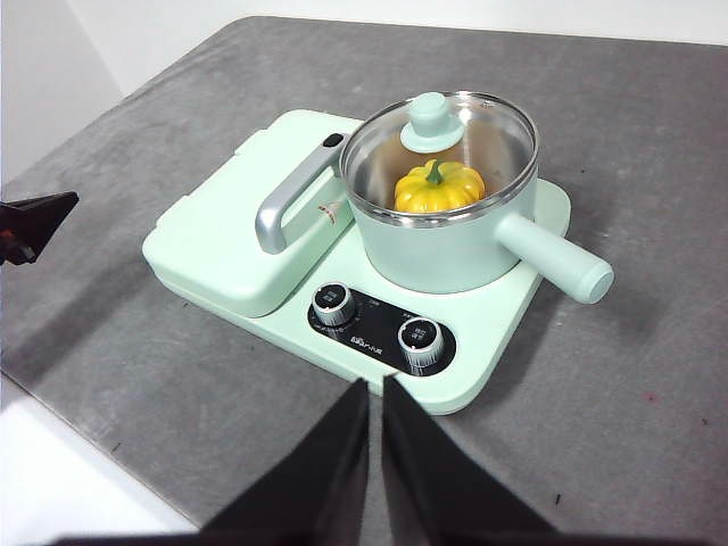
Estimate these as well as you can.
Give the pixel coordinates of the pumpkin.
(440, 188)
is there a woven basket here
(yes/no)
No
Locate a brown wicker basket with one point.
The camera can't see the brown wicker basket from here.
